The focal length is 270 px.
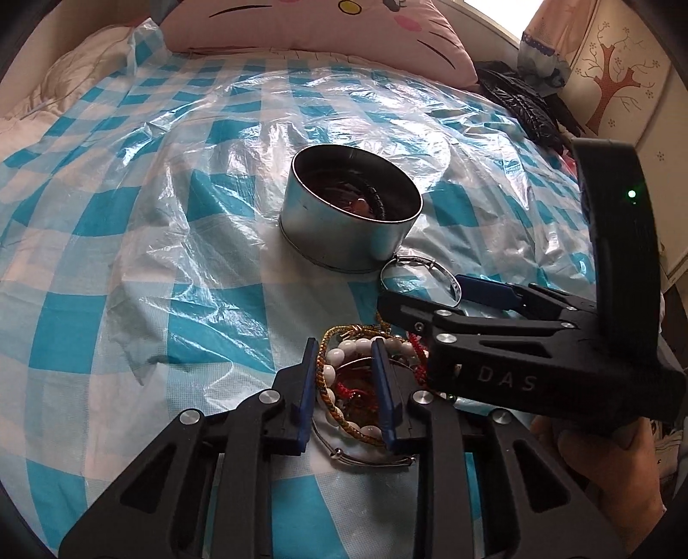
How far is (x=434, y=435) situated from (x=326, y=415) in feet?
0.197

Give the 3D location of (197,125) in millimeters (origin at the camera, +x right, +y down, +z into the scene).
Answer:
(-165, -178, 234)

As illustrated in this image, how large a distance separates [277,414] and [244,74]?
643 millimetres

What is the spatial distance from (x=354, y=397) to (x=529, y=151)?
2.783ft

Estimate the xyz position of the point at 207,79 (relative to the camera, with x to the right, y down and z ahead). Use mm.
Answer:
(-289, -431, 391)

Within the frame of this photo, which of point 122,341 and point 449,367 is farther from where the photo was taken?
point 122,341

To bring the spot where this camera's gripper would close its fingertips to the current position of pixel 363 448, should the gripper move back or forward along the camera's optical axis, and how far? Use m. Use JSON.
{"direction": "back", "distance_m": 0.030}

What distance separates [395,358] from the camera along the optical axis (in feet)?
0.426

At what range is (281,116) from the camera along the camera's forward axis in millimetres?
286

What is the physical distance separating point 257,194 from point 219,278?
85 mm

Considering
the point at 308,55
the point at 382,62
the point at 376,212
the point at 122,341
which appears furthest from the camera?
the point at 382,62

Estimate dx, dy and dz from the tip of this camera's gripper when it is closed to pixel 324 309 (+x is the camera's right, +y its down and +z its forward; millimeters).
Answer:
(-10, -17, 27)

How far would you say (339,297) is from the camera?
166 mm

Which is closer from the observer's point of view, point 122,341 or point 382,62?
point 122,341

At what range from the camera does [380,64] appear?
2.017ft

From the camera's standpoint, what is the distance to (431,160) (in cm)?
28.6

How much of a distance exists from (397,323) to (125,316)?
150mm

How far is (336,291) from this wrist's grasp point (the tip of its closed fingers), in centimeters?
4.7

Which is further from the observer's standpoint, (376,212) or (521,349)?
(376,212)

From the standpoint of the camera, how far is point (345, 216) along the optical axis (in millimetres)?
147

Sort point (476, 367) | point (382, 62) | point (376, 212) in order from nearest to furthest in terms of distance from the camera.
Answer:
point (476, 367) → point (376, 212) → point (382, 62)

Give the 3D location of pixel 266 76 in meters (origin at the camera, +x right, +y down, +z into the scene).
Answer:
(-0.165, -0.448, 0.438)

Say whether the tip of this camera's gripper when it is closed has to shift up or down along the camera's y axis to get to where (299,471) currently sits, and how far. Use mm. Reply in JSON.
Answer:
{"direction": "down", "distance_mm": 41}

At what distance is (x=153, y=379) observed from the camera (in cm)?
8.8

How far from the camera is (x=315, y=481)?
0.272ft

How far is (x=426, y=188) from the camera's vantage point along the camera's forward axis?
253mm

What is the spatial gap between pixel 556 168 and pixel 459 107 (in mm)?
412
